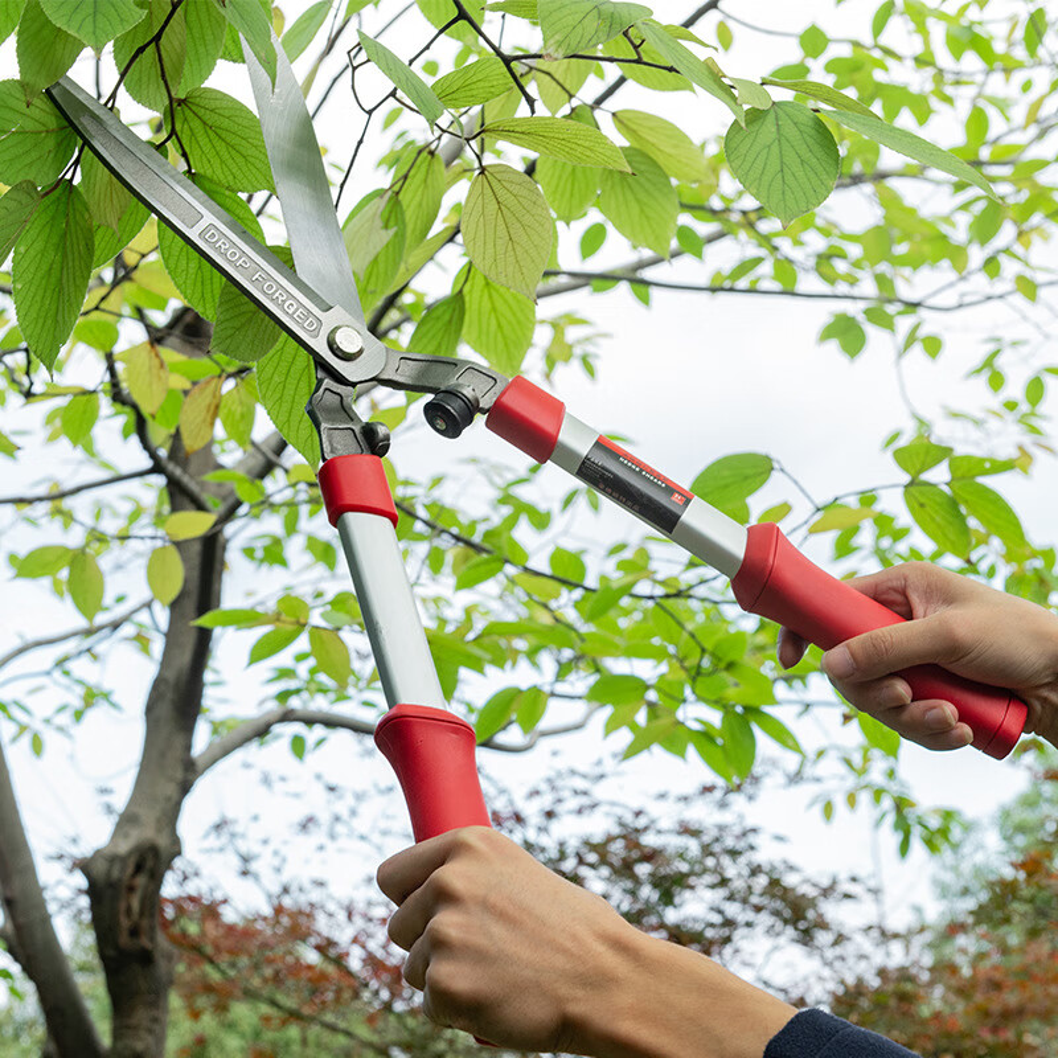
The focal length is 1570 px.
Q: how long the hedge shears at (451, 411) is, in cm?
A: Approx. 54.9 cm.
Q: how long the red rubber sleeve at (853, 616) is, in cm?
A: Approx. 16.0 cm.
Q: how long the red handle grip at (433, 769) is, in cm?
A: Approx. 13.9 cm.
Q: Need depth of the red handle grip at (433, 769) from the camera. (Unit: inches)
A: Approx. 24.7 in.
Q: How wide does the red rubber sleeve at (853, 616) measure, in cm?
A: Approx. 3.3 cm.
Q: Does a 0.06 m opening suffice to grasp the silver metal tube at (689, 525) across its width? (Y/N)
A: Y.
